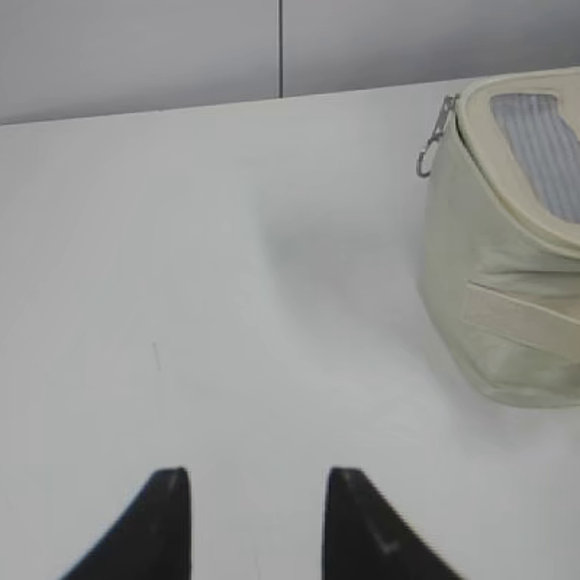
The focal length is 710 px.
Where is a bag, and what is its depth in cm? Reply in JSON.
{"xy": [557, 303], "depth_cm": 36.4}
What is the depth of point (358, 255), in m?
0.54
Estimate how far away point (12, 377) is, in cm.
47.5
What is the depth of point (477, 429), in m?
0.42
